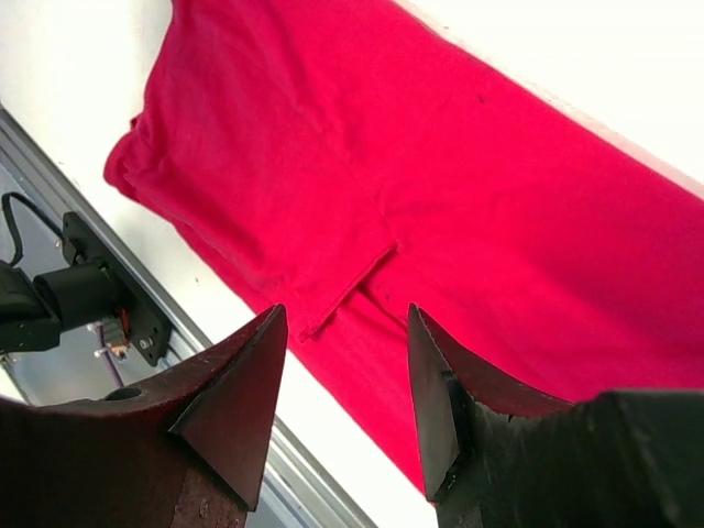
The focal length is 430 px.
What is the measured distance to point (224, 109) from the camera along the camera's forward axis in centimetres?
29.9

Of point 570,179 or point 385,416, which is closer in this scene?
point 570,179

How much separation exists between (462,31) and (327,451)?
0.990ft

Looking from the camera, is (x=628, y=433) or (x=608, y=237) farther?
(x=608, y=237)

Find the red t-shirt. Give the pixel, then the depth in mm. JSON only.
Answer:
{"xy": [440, 187], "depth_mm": 222}

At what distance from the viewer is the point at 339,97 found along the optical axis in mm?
243

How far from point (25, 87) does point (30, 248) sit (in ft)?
0.76

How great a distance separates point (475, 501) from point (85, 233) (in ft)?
1.70

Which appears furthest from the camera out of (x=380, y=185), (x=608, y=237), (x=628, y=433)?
(x=380, y=185)

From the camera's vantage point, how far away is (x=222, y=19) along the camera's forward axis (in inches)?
11.01

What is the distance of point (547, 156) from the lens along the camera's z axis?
190 mm

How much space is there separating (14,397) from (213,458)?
1.09 m

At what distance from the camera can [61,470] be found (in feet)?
0.15

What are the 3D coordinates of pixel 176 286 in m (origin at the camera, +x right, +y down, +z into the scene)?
(-0.174, 0.023, 0.407)

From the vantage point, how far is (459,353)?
0.331 ft

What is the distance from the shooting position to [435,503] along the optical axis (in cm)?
9.2

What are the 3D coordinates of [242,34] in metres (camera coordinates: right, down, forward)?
(-0.076, -0.145, 0.274)

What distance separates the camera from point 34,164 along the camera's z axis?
0.52 m
